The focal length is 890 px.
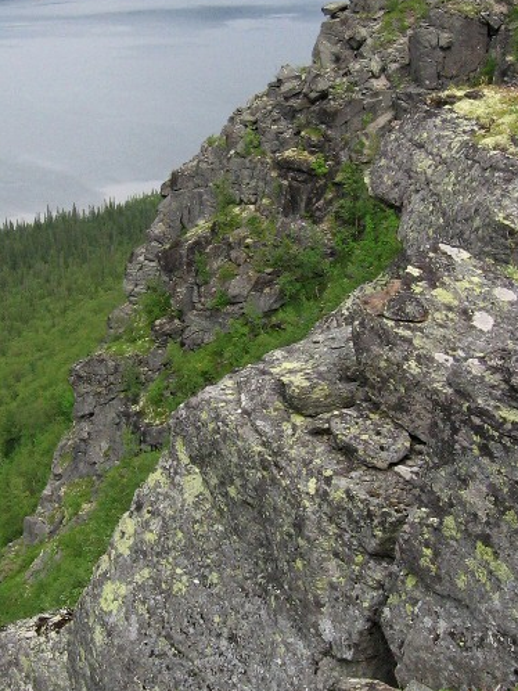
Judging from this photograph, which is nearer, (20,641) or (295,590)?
(295,590)

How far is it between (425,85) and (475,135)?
20.8 meters

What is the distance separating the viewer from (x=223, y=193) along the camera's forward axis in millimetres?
45697

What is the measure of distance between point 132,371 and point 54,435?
102 feet

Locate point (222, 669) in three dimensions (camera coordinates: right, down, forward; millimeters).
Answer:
(-572, 4962, 13743)

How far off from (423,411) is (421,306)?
163cm

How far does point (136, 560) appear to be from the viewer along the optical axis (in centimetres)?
1520

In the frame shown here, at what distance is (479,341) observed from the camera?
13.0 metres

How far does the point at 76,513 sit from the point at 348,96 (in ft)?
82.1

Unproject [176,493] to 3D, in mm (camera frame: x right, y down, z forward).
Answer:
(-1413, 2529, 15219)

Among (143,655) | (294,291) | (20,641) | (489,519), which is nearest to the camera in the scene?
(489,519)

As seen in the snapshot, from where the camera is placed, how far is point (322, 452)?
44.9ft

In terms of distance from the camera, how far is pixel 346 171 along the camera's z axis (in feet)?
126

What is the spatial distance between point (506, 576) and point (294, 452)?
354 cm

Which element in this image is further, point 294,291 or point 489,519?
point 294,291

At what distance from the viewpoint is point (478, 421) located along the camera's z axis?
1230 cm

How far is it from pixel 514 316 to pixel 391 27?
32232mm

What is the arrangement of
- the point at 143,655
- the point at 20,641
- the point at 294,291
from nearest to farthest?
the point at 143,655 < the point at 20,641 < the point at 294,291

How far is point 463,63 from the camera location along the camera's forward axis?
123ft

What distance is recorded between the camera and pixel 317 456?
13.6 metres

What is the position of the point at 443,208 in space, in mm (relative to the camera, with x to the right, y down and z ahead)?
(3561, -2663, 17715)

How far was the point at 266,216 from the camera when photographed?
4277 centimetres
